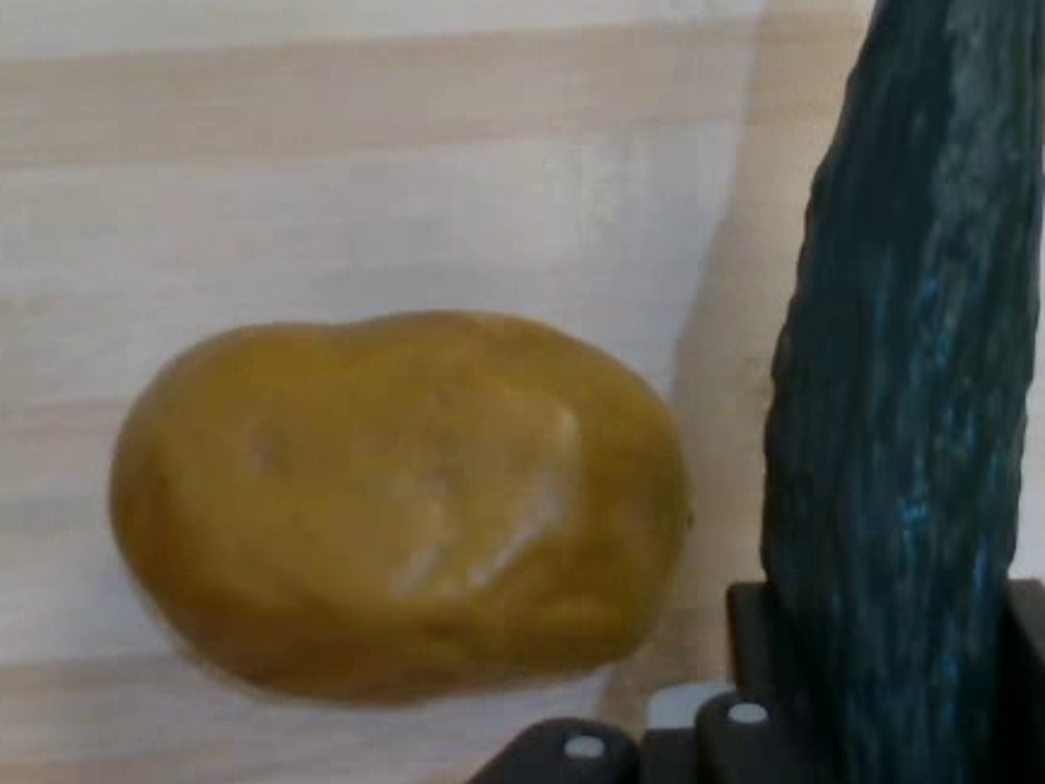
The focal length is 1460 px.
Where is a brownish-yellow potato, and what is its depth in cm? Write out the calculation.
Location: (435, 500)
Endpoints: (115, 531), (687, 481)
Span in the image = sqrt((687 - 115)**2 + (531 - 481)**2) = 574 px
Real span ~ 9.0 cm
Depth = focal length * real span / span in the image = 1460 * 9.0 / 574 = 22.9 cm
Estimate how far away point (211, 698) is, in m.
0.260
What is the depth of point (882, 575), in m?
0.162
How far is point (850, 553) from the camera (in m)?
0.163
